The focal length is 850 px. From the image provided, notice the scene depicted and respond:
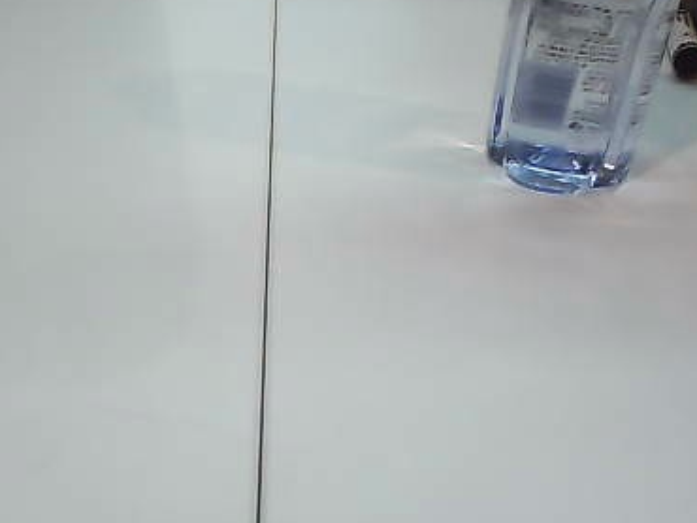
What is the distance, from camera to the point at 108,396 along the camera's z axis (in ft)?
0.87

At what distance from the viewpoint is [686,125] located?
1.400 feet

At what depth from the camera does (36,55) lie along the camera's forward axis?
460 mm

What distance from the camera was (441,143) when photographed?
1.316ft

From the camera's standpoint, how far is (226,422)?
0.26 metres

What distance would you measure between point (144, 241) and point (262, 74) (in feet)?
0.51

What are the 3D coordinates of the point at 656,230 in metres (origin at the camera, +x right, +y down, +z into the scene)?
(0.122, -0.012, 0.354)

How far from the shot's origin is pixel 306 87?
0.44 meters

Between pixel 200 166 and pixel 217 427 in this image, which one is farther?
pixel 200 166

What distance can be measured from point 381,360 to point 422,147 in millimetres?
143

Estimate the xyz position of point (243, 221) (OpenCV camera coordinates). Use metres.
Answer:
(-0.043, -0.017, 0.346)

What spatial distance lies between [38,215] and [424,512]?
20.1 centimetres

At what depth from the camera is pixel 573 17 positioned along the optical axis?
343 millimetres

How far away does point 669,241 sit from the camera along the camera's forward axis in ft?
1.14

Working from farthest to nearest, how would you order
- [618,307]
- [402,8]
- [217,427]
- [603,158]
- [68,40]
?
1. [402,8]
2. [68,40]
3. [603,158]
4. [618,307]
5. [217,427]

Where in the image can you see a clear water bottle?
[588, 31]

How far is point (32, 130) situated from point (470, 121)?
0.685 ft

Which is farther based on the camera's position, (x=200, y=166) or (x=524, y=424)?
(x=200, y=166)
